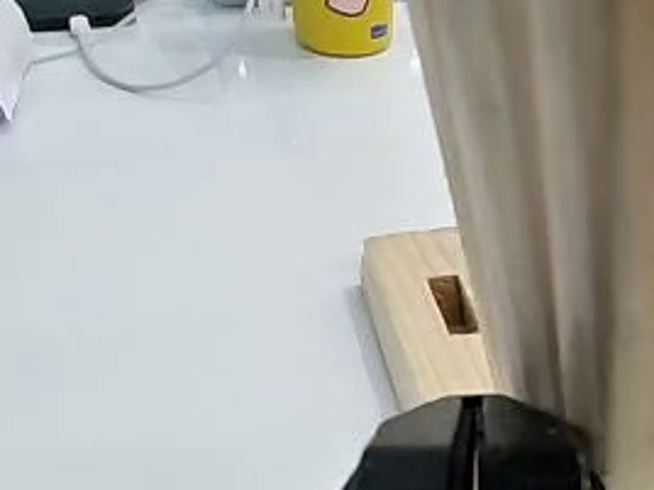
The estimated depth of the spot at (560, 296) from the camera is 3.1 inches.
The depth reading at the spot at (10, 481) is 10.0 inches.
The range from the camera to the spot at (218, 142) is 17.6 inches.
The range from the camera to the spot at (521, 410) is 3.4 inches.
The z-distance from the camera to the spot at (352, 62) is 21.5 inches.
